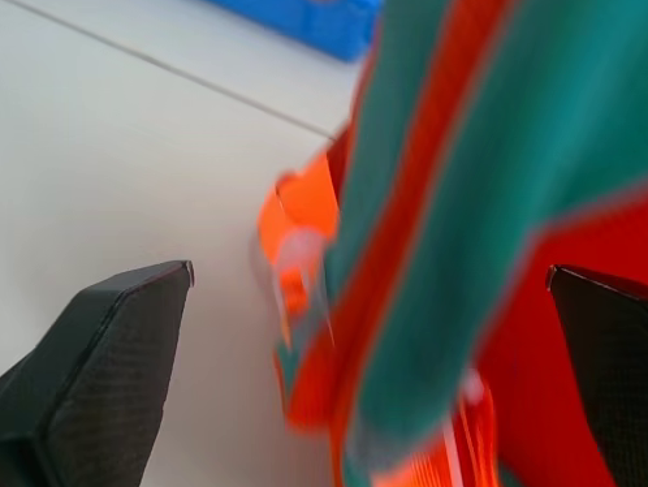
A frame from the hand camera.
Q1. Check whether the spot at pixel <30, 375> lies at a greater depth than the spot at pixel <154, 409>. (Y/N)
A1. N

Q2. How far is the spot at pixel <160, 313> from where the picture was taken (mm)?
A2. 89

Q3. Camera distance of the spot at pixel <135, 279> (mm)?
A3. 86

Q4. What's the distance to the spot at pixel <584, 320> from the camera position (mm)?
A4. 84

